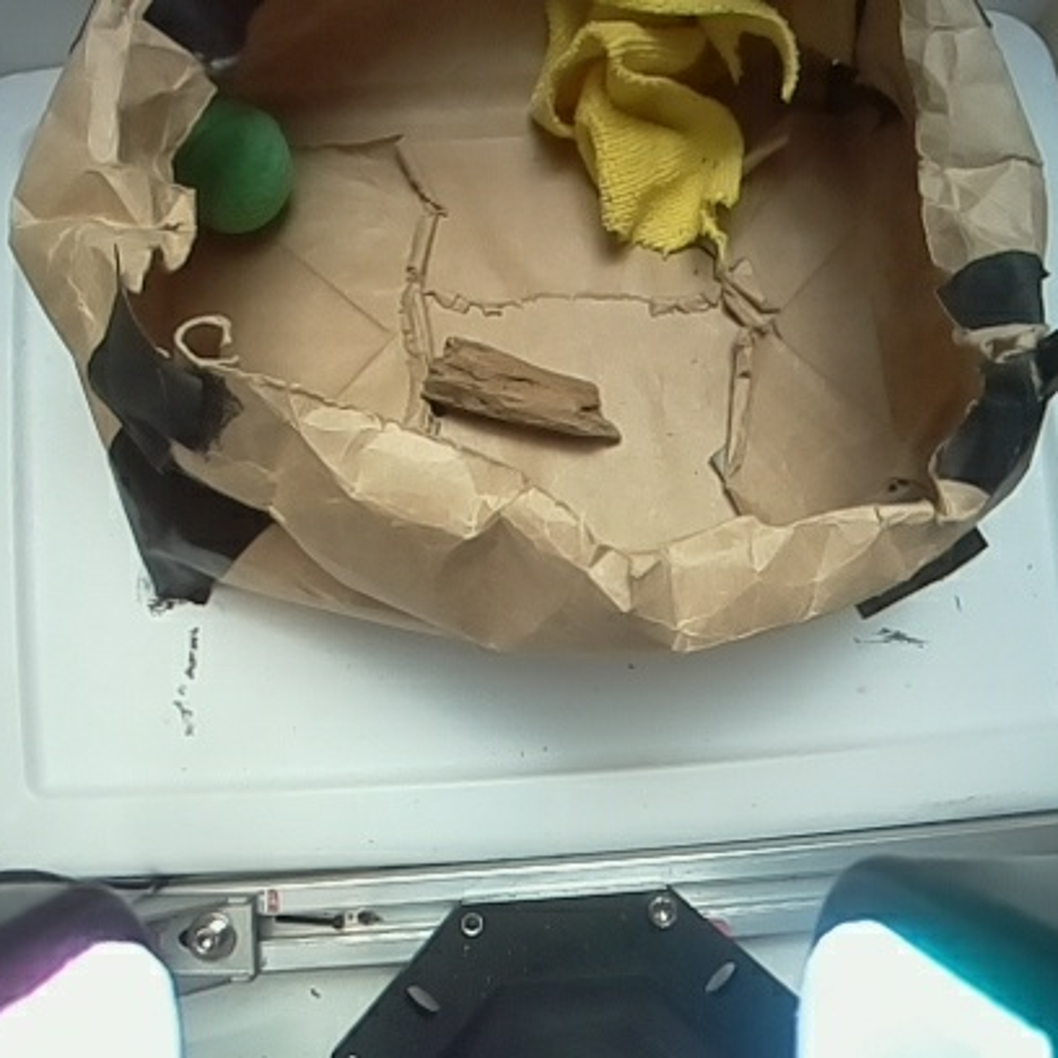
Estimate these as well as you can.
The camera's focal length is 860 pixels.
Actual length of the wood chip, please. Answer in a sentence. I'd say 6.0 centimeters.
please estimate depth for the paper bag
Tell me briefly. Maybe 18.0 centimeters.
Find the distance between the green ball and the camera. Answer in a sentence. It's roughly 26.5 centimeters from the lens.
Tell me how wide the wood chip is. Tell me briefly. 2.3 centimeters or so.
